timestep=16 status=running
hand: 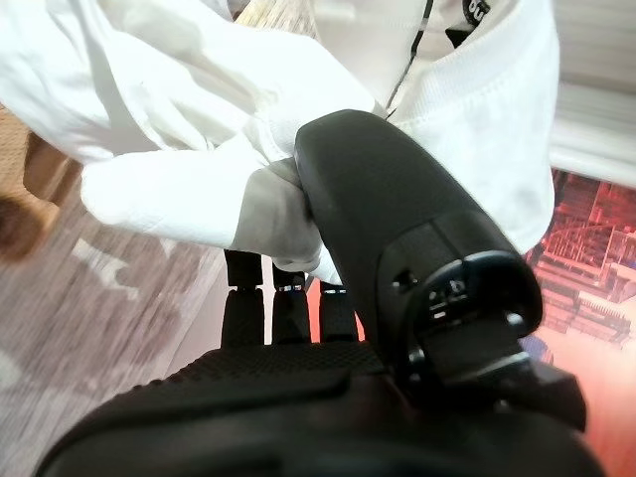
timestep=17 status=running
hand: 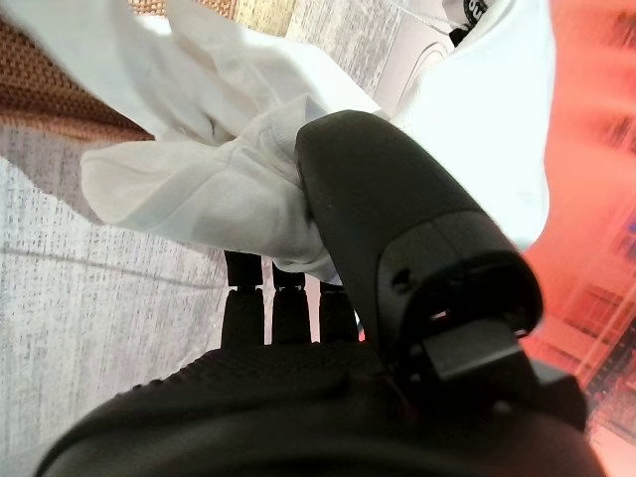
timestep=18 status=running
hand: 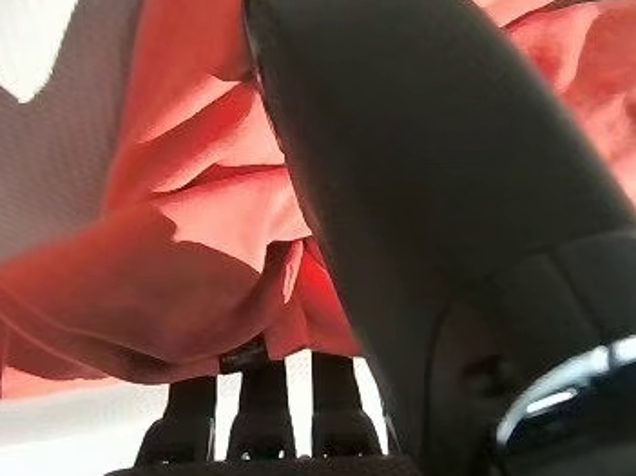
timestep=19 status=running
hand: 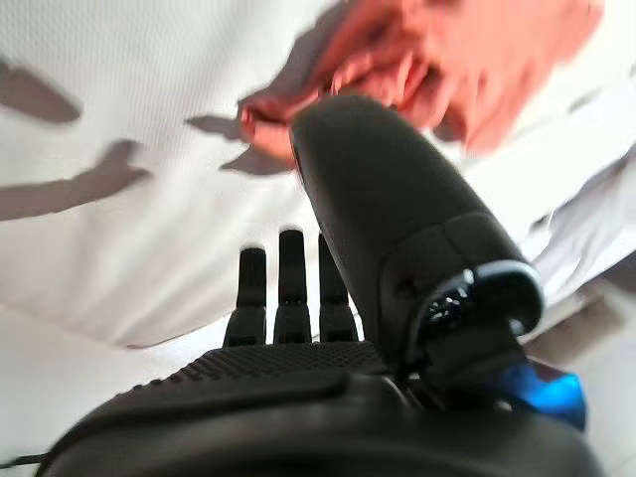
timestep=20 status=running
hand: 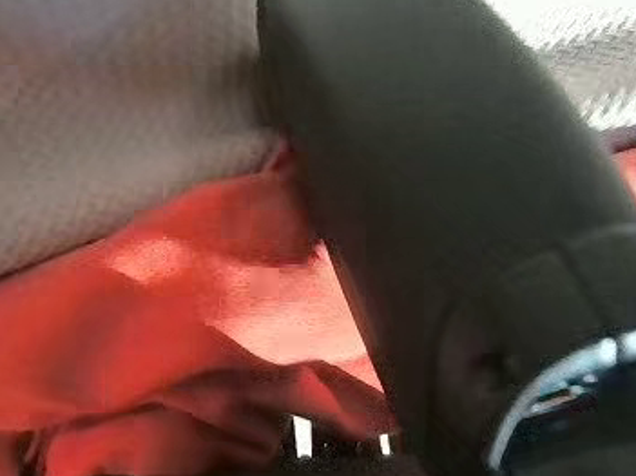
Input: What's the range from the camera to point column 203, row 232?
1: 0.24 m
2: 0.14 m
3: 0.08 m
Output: 3: 0.08 m
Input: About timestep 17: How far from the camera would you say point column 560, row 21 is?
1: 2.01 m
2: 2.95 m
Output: 1: 2.01 m
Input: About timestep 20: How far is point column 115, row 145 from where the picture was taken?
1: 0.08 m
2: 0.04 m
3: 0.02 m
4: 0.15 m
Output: 1: 0.08 m
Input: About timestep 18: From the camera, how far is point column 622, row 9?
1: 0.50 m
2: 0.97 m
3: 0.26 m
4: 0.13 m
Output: 4: 0.13 m
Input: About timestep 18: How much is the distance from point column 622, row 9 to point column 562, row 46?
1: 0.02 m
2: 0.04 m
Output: 1: 0.02 m
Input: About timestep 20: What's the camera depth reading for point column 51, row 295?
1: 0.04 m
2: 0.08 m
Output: 2: 0.08 m
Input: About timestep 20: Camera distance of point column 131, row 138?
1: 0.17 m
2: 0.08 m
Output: 2: 0.08 m
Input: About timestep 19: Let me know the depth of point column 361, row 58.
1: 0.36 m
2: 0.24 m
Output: 2: 0.24 m
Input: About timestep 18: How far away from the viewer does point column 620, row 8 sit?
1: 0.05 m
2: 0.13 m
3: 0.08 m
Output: 2: 0.13 m
